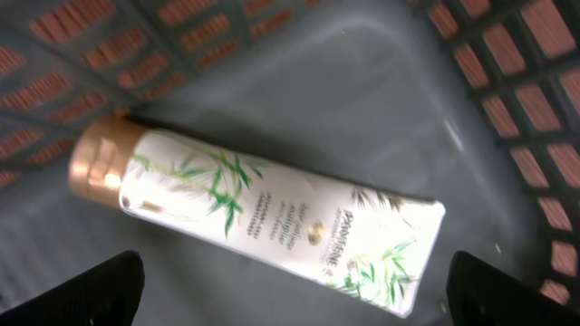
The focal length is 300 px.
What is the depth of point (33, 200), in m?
0.188
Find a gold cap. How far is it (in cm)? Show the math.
Location: (111, 136)
Edge pixels: (89, 198), (118, 118)
Apparent size = √((118 − 89)² + (198 − 118)²) = 85 px
Real size ≈ 4.5 cm
Depth = focal length × real size ÷ apparent size = 300 × 4.5 ÷ 85 = 15.9 cm
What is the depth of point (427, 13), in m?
0.187
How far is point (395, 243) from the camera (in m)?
0.181
